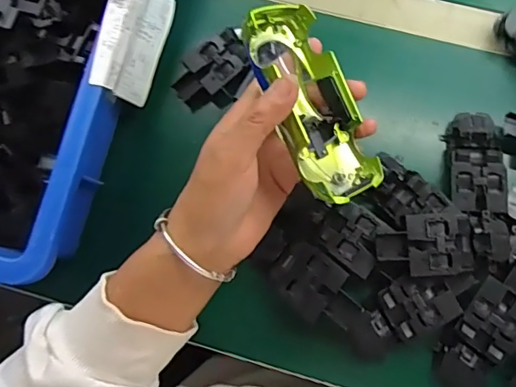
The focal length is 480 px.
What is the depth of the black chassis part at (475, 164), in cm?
38.7
